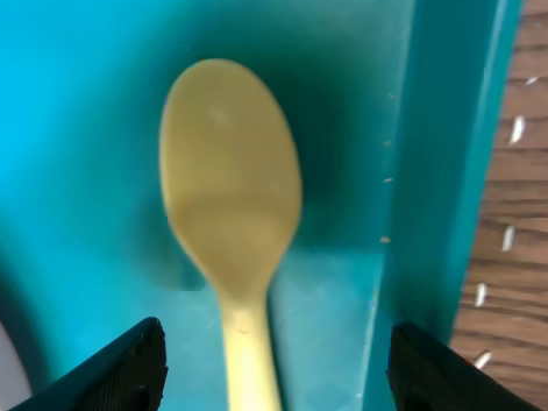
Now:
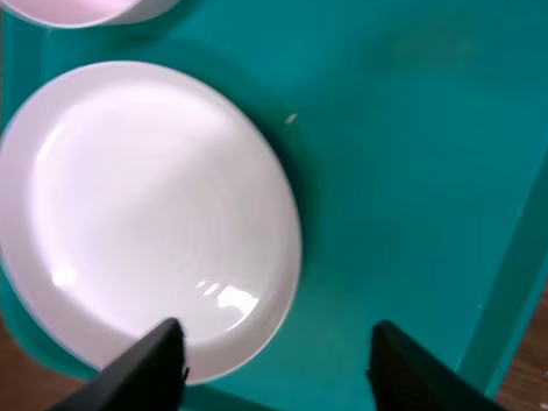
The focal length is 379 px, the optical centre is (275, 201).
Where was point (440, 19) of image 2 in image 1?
out of view
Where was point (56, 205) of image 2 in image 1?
out of view
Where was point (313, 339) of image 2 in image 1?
out of view
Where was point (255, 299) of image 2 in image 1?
out of view
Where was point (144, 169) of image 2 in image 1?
out of view
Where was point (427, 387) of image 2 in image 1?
on the gripper
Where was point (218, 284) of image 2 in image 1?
out of view
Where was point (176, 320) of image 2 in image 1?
on the gripper
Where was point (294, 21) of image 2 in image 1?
out of view
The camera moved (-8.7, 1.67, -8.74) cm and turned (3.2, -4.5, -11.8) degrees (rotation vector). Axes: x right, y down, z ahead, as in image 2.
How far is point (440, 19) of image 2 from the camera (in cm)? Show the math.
In image 1: out of view, so can't triangulate
Depth by eye ≈ 17.4 cm
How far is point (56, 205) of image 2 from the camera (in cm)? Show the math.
In image 1: out of view, so can't triangulate
Depth by eye ≈ 23.6 cm
